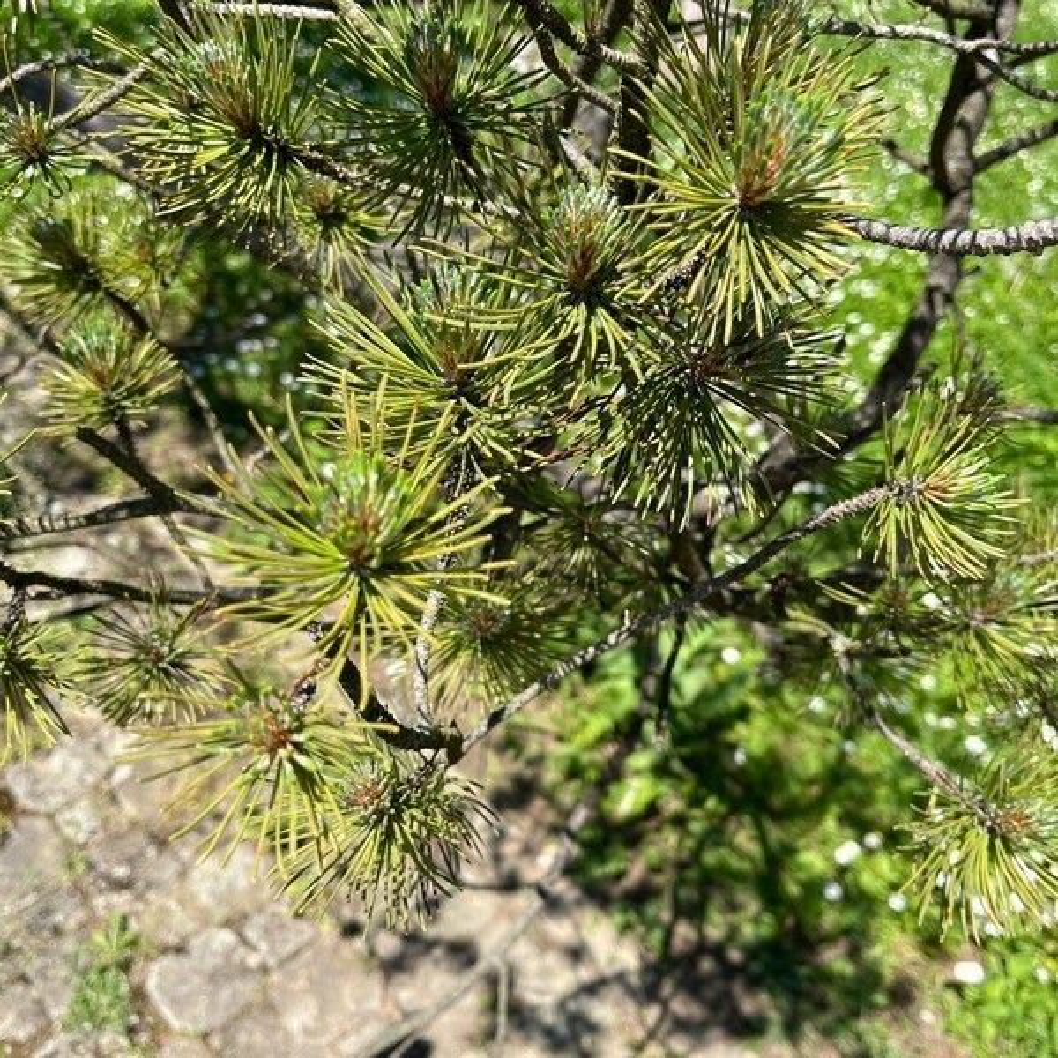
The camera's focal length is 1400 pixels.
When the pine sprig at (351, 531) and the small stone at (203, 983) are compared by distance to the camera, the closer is the pine sprig.
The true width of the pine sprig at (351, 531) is 8.9 cm.
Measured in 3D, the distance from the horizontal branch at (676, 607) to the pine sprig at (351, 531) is 19.3 cm.
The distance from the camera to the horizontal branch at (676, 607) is 57.2 cm.
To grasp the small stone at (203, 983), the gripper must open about 8.1 cm.
